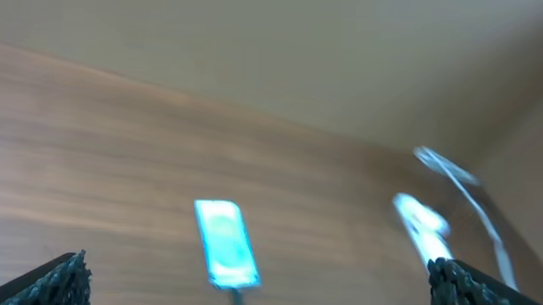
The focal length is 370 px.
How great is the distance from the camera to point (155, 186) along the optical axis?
0.583m

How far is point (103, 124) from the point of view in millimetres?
634

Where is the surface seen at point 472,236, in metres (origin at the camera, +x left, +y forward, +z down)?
(-0.469, 0.873, 0.197)

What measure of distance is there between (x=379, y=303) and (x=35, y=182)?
544mm

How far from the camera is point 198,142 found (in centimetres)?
70.4

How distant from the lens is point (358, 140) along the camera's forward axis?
0.986 m

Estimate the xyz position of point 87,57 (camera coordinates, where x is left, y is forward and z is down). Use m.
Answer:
(0.360, 0.717, -0.186)

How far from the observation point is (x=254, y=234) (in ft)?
1.963

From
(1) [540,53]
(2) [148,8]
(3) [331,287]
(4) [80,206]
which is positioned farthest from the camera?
(1) [540,53]

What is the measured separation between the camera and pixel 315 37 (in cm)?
76.7

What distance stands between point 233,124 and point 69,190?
14.35 inches

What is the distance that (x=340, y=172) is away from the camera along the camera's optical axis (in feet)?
2.746

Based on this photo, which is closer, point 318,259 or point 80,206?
point 80,206

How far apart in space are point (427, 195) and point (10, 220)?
2.790 ft

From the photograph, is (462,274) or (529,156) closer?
(462,274)

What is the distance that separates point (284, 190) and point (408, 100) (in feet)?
1.430

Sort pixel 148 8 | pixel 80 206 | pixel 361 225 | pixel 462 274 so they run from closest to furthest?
1. pixel 462 274
2. pixel 80 206
3. pixel 148 8
4. pixel 361 225

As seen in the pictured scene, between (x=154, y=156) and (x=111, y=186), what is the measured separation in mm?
100

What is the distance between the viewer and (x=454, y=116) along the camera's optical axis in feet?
3.251

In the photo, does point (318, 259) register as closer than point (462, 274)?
No

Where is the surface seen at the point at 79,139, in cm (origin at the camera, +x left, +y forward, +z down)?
(30.6, 58.8, -2.1)

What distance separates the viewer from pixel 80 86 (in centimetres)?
68.0

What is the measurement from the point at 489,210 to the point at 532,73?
14.56 inches
